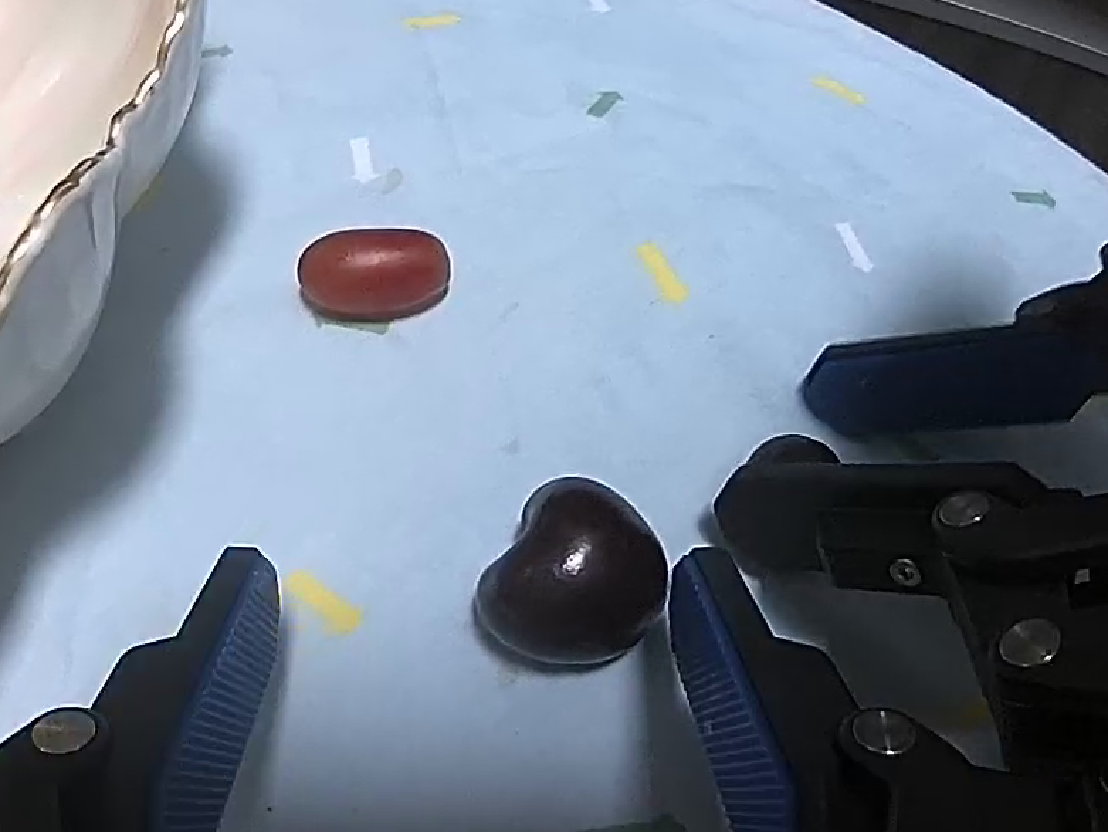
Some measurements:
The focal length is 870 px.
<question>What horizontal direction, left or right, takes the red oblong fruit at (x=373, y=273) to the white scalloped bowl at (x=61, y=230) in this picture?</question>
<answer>left</answer>
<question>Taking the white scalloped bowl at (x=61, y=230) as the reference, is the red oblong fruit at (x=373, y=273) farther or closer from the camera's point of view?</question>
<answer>farther</answer>
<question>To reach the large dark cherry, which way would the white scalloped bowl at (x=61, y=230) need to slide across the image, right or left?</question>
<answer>right</answer>
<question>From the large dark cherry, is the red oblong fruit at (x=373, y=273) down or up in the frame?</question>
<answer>up</answer>
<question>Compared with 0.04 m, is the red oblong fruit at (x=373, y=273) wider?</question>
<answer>No</answer>
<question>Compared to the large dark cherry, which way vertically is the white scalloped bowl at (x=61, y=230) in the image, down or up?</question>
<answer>up</answer>
